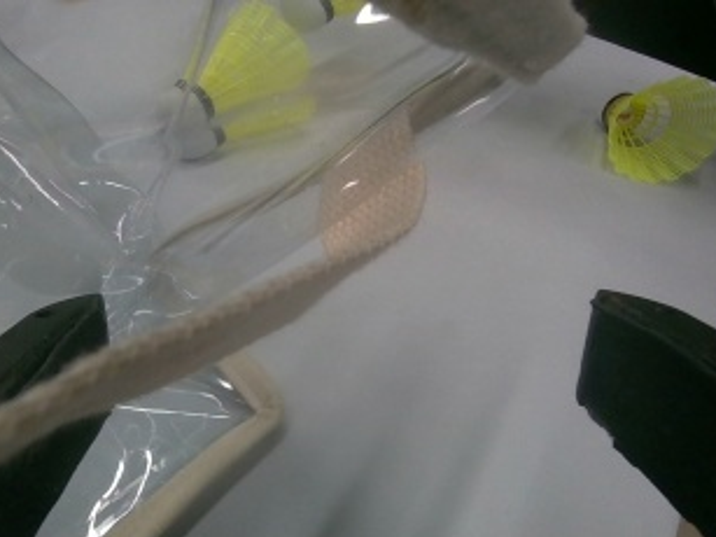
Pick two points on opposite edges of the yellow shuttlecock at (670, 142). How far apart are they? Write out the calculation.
True size ≈ 6.1 cm
Endpoints: (653, 85), (680, 176)
Size in pixels = sqrt((680 - 653)^2 + (176 - 85)^2) = 95 px
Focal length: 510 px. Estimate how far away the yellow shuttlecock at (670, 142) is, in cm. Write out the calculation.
Depth = focal length * true size / size in pixels = 510 * 6.1 / 95 = 32.7 cm
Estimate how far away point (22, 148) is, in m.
0.254
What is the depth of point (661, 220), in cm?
29.8
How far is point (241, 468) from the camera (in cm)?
15.9
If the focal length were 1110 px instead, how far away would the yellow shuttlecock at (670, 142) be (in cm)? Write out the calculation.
Depth = focal length * true size / size in pixels = 1110 * 6.1 / 95 = 71.3 cm
